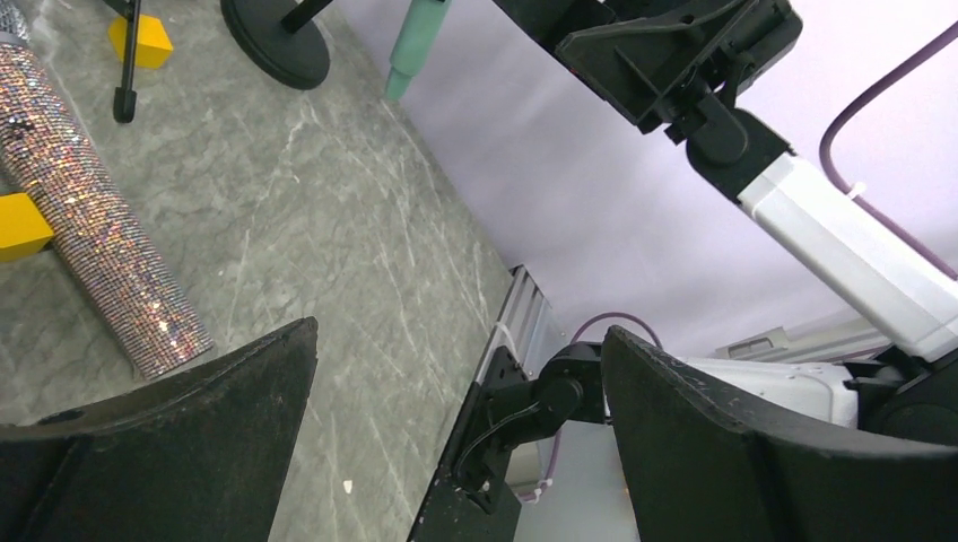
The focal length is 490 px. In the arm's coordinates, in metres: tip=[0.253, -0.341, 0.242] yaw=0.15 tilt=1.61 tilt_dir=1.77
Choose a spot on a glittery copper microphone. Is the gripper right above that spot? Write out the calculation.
Glittery copper microphone: at (51, 163)
Where the gripper would land: (122, 485)
Offset right in the picture ~ -0.114 m
Offset up in the picture ~ 0.117 m
Picture right, in the arm's axes = (cos(yaw), sin(yaw)) = (cos(0.15), sin(0.15)) = (0.989, 0.149)
Picture up, in the arm's axes = (-sin(yaw), cos(yaw)) = (-0.149, 0.989)
Move = offset right * picture right + offset up * picture up = -0.114 * (0.989, 0.149) + 0.117 * (-0.149, 0.989) = (-0.130, 0.099) m
Goal = tip + move = (0.253, -0.341) + (-0.130, 0.099) = (0.123, -0.242) m
Length of the move = sqrt((-0.130)**2 + 0.099**2) = 0.163 m
Lined up (within 0.02 m)? 0.163 >= 0.02, so no
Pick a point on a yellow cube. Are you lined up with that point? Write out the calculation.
Yellow cube: at (25, 228)
Where the gripper would land: (122, 485)
Offset right in the picture ~ -0.103 m
Offset up in the picture ~ 0.087 m
Picture right, in the arm's axes = (cos(yaw), sin(yaw)) = (cos(0.15), sin(0.15)) = (0.989, 0.149)
Picture up, in the arm's axes = (-sin(yaw), cos(yaw)) = (-0.149, 0.989)
Move = offset right * picture right + offset up * picture up = -0.103 * (0.989, 0.149) + 0.087 * (-0.149, 0.989) = (-0.115, 0.071) m
Goal = tip + move = (0.253, -0.341) + (-0.115, 0.071) = (0.138, -0.270) m
Length of the move = sqrt((-0.115)**2 + 0.071**2) = 0.135 m
Lined up (within 0.02 m)? 0.135 >= 0.02, so no
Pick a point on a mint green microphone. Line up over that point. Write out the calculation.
Mint green microphone: at (427, 27)
Where the gripper would land: (122, 485)
Offset right in the picture ~ 0.015 m
Offset up in the picture ~ 0.388 m
Picture right, in the arm's axes = (cos(yaw), sin(yaw)) = (cos(0.15), sin(0.15)) = (0.989, 0.149)
Picture up, in the arm's axes = (-sin(yaw), cos(yaw)) = (-0.149, 0.989)
Move = offset right * picture right + offset up * picture up = 0.015 * (0.989, 0.149) + 0.388 * (-0.149, 0.989) = (-0.043, 0.386) m
Goal = tip + move = (0.253, -0.341) + (-0.043, 0.386) = (0.210, 0.045) m
Length of the move = sqrt((-0.043)**2 + 0.386**2) = 0.388 m
Lined up before moving (within 0.02 m)? 0.388 >= 0.02, so no
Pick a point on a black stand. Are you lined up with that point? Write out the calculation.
Black stand: at (280, 42)
Where the gripper would land: (122, 485)
Offset right in the picture ~ -0.061 m (as if seen from straight overhead; perspective puts the point's pixel right of the landing spot)
Offset up in the picture ~ 0.388 m
Picture right, in the arm's axes = (cos(yaw), sin(yaw)) = (cos(0.15), sin(0.15)) = (0.989, 0.149)
Picture up, in the arm's axes = (-sin(yaw), cos(yaw)) = (-0.149, 0.989)
Move = offset right * picture right + offset up * picture up = -0.061 * (0.989, 0.149) + 0.388 * (-0.149, 0.989) = (-0.118, 0.375) m
Goal = tip + move = (0.253, -0.341) + (-0.118, 0.375) = (0.135, 0.034) m
Length of the move = sqrt((-0.118)**2 + 0.375**2) = 0.393 m
Lined up (within 0.02 m)? 0.393 >= 0.02, so no
